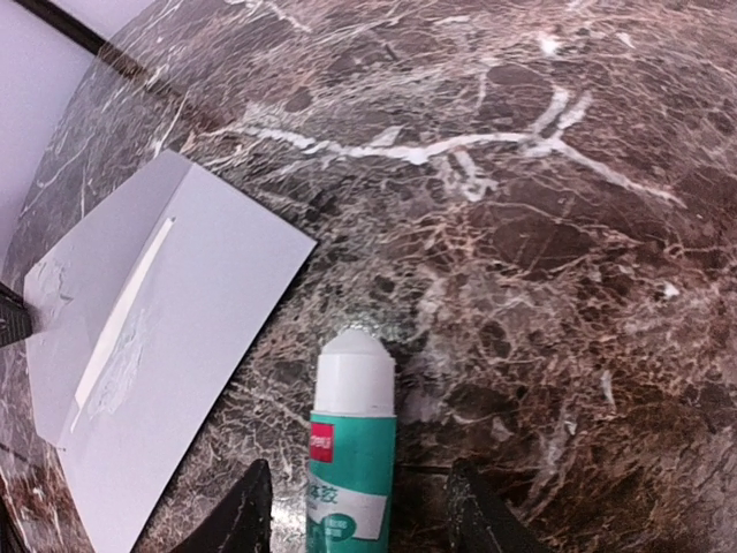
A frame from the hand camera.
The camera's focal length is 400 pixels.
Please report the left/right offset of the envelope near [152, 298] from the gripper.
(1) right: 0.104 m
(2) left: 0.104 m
(2)
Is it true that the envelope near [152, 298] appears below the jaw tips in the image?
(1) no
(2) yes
(1)
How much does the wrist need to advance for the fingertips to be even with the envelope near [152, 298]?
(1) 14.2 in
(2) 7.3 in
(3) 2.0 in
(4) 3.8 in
(4)
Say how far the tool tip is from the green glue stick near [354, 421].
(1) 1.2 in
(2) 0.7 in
(2)
